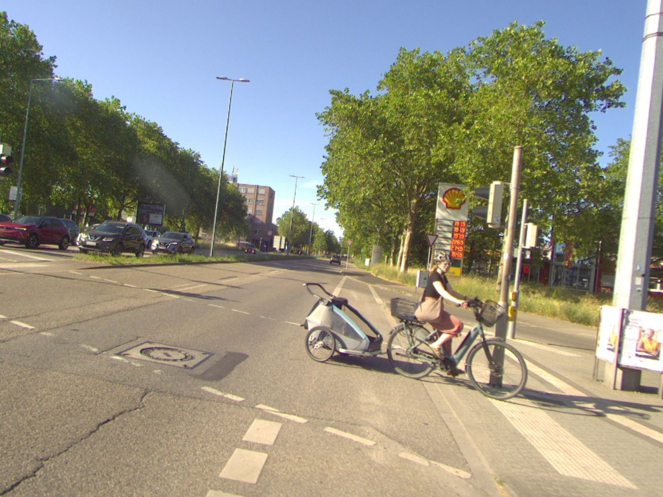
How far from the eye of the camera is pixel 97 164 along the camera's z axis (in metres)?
51.2

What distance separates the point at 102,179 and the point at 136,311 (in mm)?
47077

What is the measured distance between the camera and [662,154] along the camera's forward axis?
8.86m

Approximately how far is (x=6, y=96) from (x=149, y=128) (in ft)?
105

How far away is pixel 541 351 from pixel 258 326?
255 inches

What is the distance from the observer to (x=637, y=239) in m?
8.69

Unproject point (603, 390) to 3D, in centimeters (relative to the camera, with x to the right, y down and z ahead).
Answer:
(416, 211, 830)

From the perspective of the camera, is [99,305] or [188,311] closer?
[99,305]

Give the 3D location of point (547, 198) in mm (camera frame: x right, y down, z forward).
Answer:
(12220, -2747, 30356)

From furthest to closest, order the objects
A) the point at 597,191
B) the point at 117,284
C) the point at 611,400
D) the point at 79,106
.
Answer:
the point at 79,106 > the point at 597,191 > the point at 117,284 > the point at 611,400

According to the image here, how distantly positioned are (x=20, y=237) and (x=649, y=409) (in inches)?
876

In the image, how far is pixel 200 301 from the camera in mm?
11855

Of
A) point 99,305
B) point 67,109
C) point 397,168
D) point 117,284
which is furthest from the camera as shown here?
point 67,109

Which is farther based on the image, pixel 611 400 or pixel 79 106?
pixel 79 106

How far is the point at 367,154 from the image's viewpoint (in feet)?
105

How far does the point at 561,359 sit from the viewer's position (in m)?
11.1

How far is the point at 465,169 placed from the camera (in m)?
28.2

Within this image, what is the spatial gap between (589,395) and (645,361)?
142cm

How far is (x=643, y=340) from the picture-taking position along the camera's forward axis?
851cm

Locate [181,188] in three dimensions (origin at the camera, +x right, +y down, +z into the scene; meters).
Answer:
(-22.21, -8.51, 72.23)

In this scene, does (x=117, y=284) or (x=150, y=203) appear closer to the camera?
(x=117, y=284)

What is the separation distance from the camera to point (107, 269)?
15.8m

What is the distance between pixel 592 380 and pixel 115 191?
61.8m
